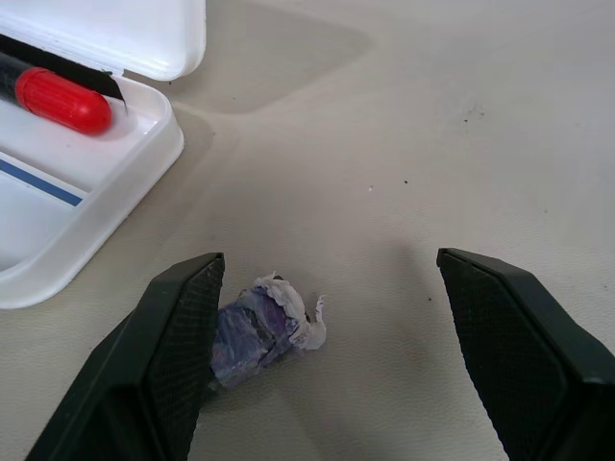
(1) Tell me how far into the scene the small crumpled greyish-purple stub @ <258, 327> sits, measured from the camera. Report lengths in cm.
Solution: About 8.8 centimeters
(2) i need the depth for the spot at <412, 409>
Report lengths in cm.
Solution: About 9.4 centimeters
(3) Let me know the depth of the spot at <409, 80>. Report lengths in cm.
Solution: About 16.0 centimeters
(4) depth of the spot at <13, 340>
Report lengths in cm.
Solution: About 10.1 centimeters
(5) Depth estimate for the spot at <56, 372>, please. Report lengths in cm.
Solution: About 9.7 centimeters
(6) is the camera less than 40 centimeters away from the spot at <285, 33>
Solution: Yes
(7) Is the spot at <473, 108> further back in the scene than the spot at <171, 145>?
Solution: Yes
